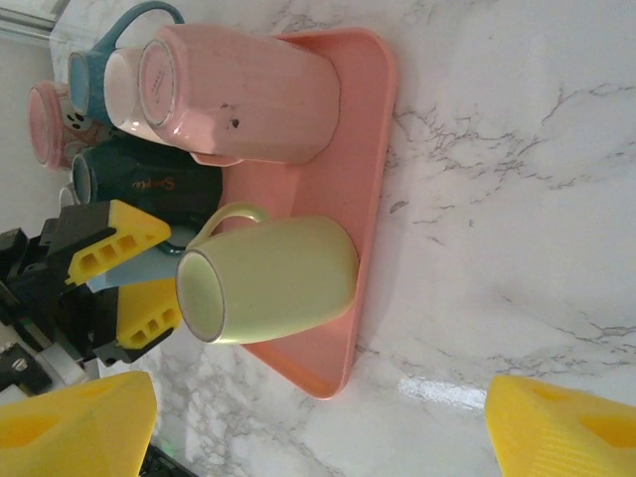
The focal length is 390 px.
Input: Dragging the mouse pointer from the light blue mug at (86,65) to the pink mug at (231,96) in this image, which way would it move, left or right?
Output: right
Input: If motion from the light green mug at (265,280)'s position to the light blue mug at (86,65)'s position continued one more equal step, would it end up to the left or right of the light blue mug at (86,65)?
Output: left
